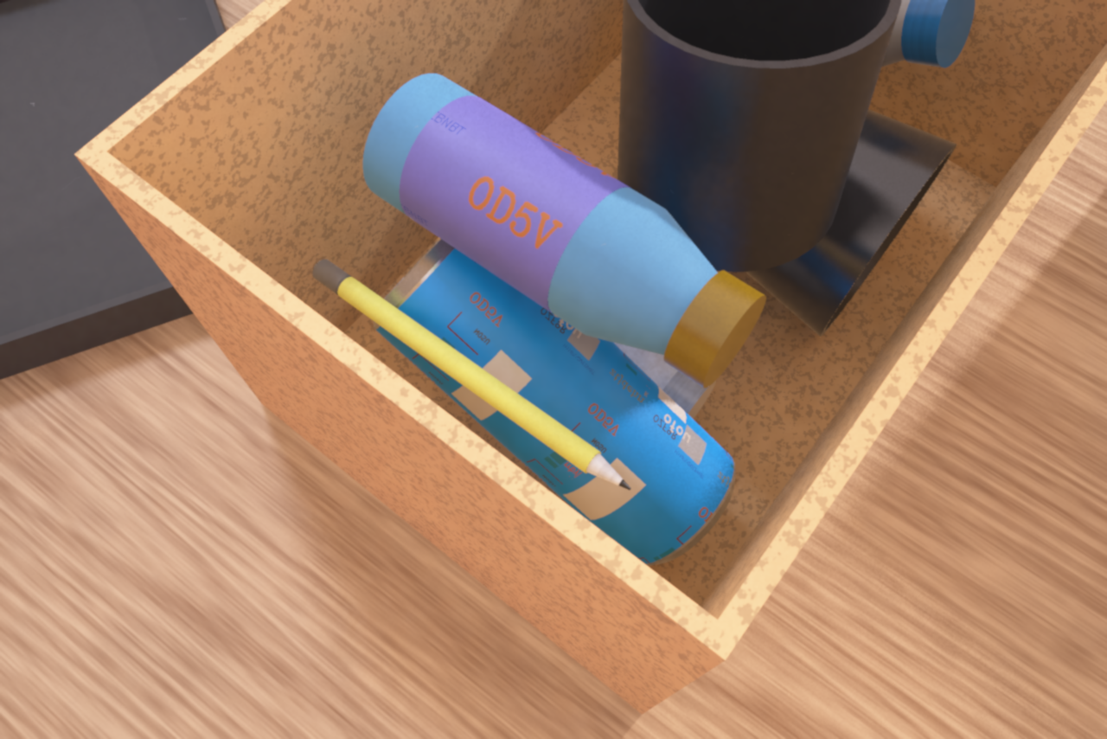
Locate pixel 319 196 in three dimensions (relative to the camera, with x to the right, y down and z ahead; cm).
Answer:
(-8.3, -6.1, 32.3)

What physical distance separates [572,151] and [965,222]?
0.615ft

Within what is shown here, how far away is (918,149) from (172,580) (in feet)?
1.075

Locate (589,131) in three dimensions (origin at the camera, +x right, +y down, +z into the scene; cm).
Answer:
(1.7, -11.6, 44.5)

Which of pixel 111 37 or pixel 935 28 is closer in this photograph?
pixel 935 28

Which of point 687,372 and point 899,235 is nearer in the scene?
point 687,372

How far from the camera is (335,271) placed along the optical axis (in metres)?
0.293

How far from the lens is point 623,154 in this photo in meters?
0.303

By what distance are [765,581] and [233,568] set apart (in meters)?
0.243

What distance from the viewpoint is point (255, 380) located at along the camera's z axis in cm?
34.1

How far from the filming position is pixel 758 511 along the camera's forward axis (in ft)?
1.209

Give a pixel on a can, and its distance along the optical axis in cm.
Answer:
[579,398], 29.8 cm

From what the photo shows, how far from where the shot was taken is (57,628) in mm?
350

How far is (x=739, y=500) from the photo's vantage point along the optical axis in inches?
14.58

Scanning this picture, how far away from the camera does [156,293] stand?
383 millimetres

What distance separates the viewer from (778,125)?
10.05 inches

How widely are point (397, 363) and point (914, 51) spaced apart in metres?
0.236

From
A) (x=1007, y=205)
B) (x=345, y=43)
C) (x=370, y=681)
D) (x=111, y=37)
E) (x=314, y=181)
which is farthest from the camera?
(x=111, y=37)

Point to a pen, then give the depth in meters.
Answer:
(467,373), 0.273 meters
